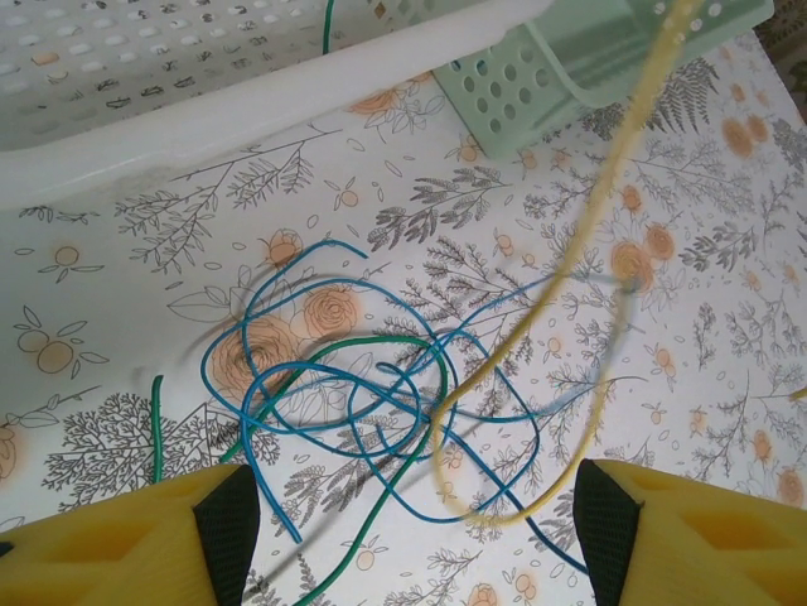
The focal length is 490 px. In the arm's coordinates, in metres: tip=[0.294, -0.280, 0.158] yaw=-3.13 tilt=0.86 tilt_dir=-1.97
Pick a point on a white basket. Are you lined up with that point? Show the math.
White basket: at (254, 114)
Going straight down, the gripper lands at: (281, 475)
Offset right in the image: about -0.034 m
Offset up in the image: about 0.098 m
Image right, in the arm's axes = (cos(yaw), sin(yaw)) = (cos(-3.13), sin(-3.13)) = (-1.000, -0.012)
Image up, in the arm's axes = (-sin(yaw), cos(yaw)) = (0.012, -1.000)
Move = offset right * image right + offset up * image up = -0.034 * (-1.000, -0.012) + 0.098 * (0.012, -1.000) = (0.035, -0.098) m
New position = tip + move = (0.294, -0.280) + (0.035, -0.098) = (0.329, -0.378) m
Length of the move = sqrt(0.035^2 + (-0.098)^2) = 0.104 m
Lined up (within 0.02 m)? 0.104 >= 0.02, so no
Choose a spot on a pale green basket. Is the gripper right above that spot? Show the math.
Pale green basket: at (593, 65)
Going straight down, the gripper lands at: (281, 475)
Offset right in the image: about 0.216 m
Offset up in the image: about 0.297 m
Image right, in the arm's axes = (cos(yaw), sin(yaw)) = (cos(-3.13), sin(-3.13)) = (-1.000, -0.012)
Image up, in the arm's axes = (-sin(yaw), cos(yaw)) = (0.012, -1.000)
Move = offset right * image right + offset up * image up = 0.216 * (-1.000, -0.012) + 0.297 * (0.012, -1.000) = (-0.212, -0.300) m
New position = tip + move = (0.294, -0.280) + (-0.212, -0.300) = (0.082, -0.580) m
Length of the move = sqrt((-0.212)^2 + (-0.300)^2) = 0.367 m
Lined up (within 0.02 m)? 0.367 >= 0.02, so no
